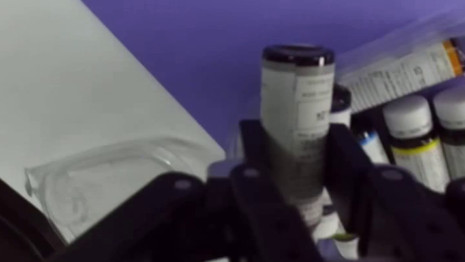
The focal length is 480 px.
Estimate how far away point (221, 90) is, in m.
0.28
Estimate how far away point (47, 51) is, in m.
0.29
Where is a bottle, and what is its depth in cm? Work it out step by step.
Position in the image: (413, 142)
Edge pixels: (392, 152), (439, 140)
Size in pixels = √((439 − 392)² + (152 − 140)²) = 49 px
Physical size ≈ 2.3 cm
Depth = focal length × physical size / size in pixels = 480 × 2.3 / 49 = 22.5 cm
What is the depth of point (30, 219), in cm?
35.0
